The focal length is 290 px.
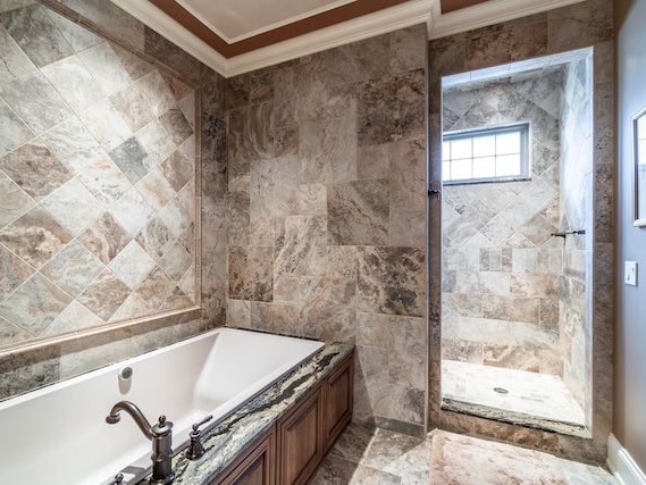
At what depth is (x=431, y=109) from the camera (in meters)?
2.05

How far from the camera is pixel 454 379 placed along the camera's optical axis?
8.60ft

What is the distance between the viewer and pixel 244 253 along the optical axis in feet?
8.15

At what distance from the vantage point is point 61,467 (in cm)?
134

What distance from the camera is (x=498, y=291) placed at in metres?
2.91

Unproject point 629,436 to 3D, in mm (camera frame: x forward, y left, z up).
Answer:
(1486, -1569, -994)

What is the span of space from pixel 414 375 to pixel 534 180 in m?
2.23

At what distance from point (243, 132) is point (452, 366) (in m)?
2.97

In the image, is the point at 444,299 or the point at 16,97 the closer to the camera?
the point at 16,97

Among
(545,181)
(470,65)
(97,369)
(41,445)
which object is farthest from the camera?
(545,181)

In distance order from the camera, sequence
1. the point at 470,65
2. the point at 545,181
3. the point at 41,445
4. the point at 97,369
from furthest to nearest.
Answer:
the point at 545,181 > the point at 470,65 > the point at 97,369 > the point at 41,445

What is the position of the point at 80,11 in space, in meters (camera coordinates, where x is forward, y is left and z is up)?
(1.59, 1.32, 1.25)

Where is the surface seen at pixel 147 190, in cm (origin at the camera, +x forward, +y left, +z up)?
(192, 115, 34)

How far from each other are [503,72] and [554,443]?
7.90 feet

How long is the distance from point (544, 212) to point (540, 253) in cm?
39

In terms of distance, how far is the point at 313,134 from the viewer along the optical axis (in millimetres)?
2221

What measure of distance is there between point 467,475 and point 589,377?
0.95 m

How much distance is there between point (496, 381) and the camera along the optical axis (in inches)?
102

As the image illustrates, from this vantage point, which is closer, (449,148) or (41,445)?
(41,445)

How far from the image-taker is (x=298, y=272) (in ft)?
7.47

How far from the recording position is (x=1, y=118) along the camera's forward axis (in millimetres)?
1334

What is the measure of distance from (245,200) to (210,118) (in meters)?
0.72

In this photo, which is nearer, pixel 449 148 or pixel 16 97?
pixel 16 97
